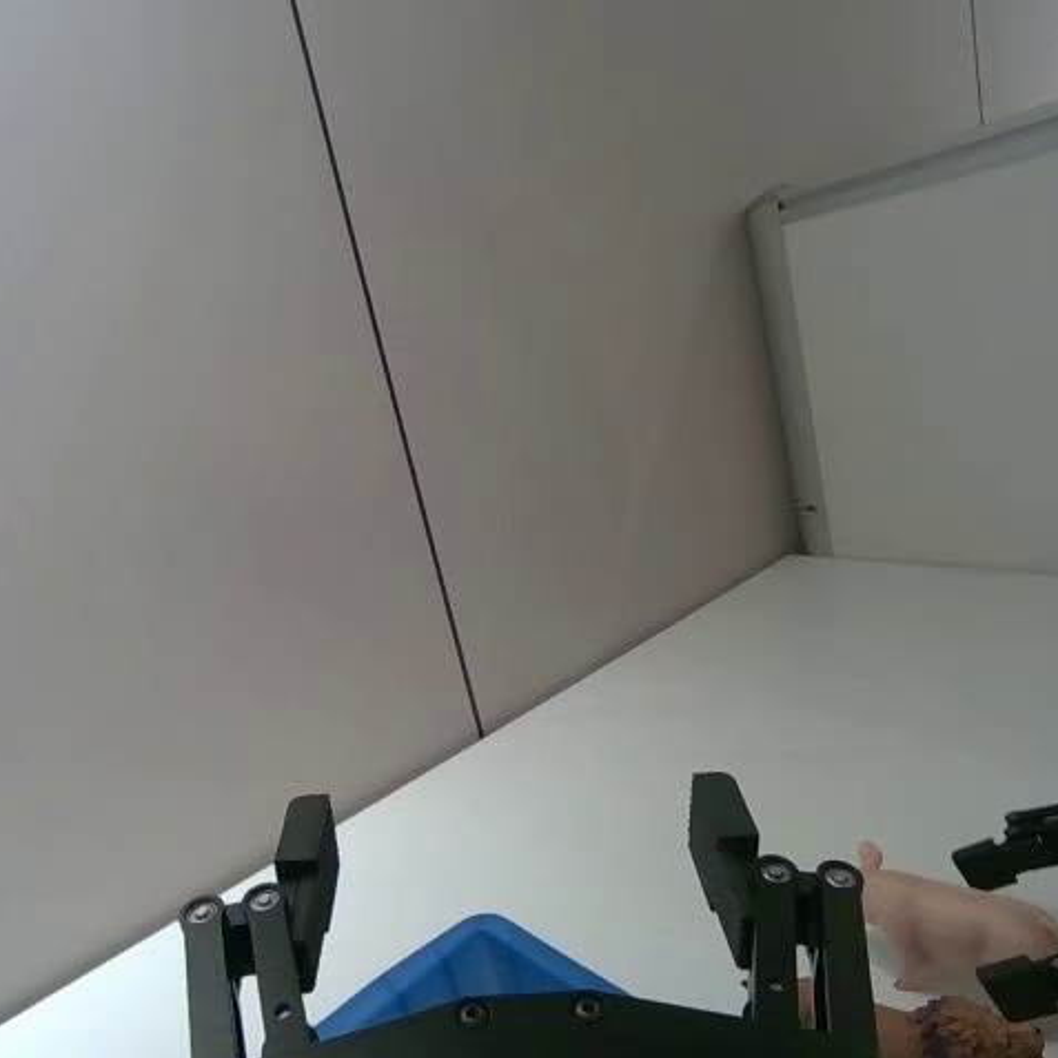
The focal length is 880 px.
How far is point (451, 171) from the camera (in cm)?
61.4
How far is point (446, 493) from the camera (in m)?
0.635
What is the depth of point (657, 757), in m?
0.585
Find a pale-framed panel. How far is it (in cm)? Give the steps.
Position in the image: (994, 378)
Opposite edges: (961, 147), (961, 564)
Apparent size = 564 − 147 = 417 px
Real size ≈ 33.2 cm
Distance = focal length × real size ÷ apparent size = 880 × 33.2 ÷ 417 = 70.1 cm
